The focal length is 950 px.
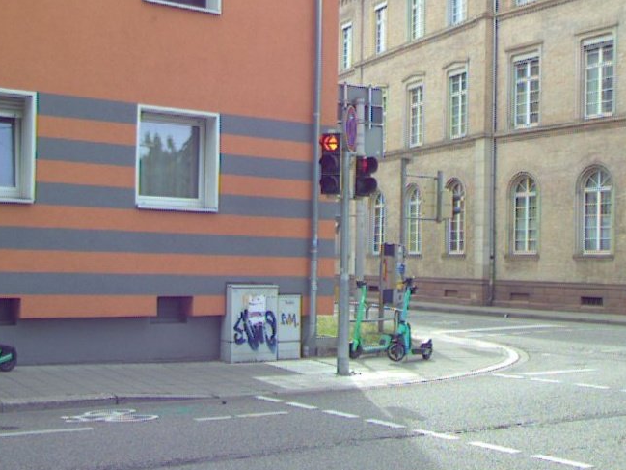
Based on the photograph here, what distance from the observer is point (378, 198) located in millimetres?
41200

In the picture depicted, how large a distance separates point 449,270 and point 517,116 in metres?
6.03

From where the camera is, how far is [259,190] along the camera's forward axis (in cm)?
1410

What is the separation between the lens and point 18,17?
1199 cm

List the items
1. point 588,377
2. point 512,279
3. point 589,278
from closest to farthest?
1. point 588,377
2. point 589,278
3. point 512,279

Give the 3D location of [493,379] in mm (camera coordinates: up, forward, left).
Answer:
(-1697, 11797, -2181)

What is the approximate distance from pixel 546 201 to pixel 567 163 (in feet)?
4.74

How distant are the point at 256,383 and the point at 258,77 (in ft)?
15.9

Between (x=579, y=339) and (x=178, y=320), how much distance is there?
8.39 metres

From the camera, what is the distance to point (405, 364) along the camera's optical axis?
13.4 metres

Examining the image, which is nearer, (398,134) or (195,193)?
(195,193)

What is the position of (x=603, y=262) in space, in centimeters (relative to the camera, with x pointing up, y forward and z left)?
(-87, 3078, -909)

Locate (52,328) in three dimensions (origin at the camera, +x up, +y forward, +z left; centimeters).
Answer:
(-120, 1244, 349)

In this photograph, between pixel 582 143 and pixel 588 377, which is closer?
pixel 588 377

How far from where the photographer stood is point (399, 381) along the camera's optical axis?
37.7 ft

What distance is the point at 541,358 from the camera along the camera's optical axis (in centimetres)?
1455

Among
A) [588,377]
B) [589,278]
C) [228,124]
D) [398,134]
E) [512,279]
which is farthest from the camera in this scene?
[398,134]

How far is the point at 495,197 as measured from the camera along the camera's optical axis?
113ft

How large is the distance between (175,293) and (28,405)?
4.53 metres

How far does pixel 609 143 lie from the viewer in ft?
101

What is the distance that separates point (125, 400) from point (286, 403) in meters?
1.68

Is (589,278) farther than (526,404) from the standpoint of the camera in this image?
Yes

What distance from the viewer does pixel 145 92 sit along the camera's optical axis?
42.6 feet
